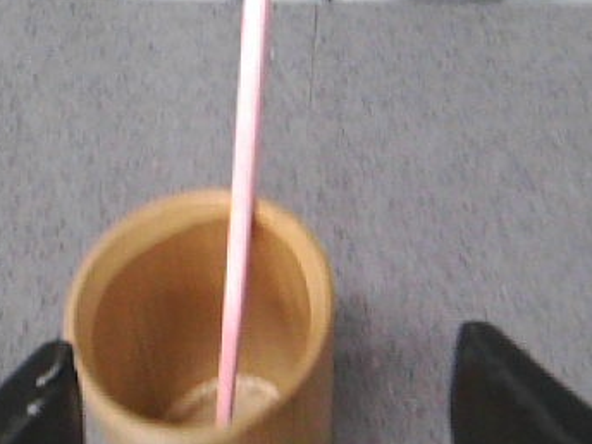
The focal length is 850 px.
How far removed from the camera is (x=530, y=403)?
0.092m

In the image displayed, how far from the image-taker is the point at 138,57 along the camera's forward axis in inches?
19.84

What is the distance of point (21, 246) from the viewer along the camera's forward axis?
0.421 m

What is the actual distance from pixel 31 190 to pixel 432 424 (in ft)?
0.768

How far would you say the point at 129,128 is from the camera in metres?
0.469

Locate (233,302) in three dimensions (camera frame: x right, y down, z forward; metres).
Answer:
(-0.020, 0.026, 0.276)

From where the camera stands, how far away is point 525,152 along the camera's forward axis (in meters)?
0.457

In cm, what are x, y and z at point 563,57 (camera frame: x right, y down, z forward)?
(15.6, -9.6, 49.9)

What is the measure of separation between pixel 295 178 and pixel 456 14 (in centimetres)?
16.4

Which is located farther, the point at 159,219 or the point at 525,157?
the point at 525,157

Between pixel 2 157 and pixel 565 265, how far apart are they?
0.974 ft

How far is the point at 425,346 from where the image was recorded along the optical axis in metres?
0.387

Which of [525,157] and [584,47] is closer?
[525,157]

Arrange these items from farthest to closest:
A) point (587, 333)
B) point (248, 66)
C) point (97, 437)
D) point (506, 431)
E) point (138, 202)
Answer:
point (138, 202) > point (587, 333) > point (97, 437) > point (248, 66) > point (506, 431)

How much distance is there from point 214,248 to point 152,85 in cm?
22.8

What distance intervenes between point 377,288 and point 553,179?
0.115 m

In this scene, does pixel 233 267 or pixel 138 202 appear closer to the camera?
pixel 233 267

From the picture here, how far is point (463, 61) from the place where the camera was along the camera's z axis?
498 mm

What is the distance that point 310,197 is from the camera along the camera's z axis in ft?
1.440

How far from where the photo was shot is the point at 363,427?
14.34 inches

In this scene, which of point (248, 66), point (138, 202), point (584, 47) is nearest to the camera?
point (248, 66)

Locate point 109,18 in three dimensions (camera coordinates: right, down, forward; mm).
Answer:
(-118, -129, 526)

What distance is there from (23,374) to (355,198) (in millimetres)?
345
